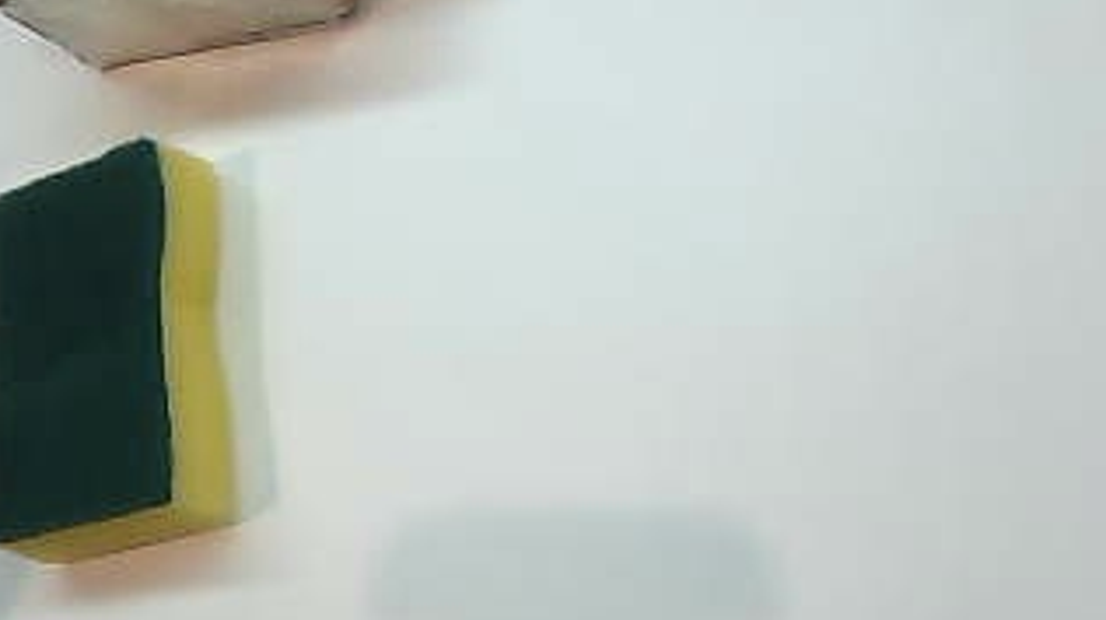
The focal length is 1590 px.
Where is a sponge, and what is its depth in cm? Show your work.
Location: (99, 260)
Edge pixels: (100, 159), (105, 552)
Apparent span = √((105 - 100)² + (552 - 159)²) = 393 px
True span ≈ 10.7 cm
Depth = focal length × true span / apparent span = 1590 × 10.7 / 393 = 43.3 cm
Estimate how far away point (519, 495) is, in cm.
37.8
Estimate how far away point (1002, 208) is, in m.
0.323
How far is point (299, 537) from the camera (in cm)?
41.4
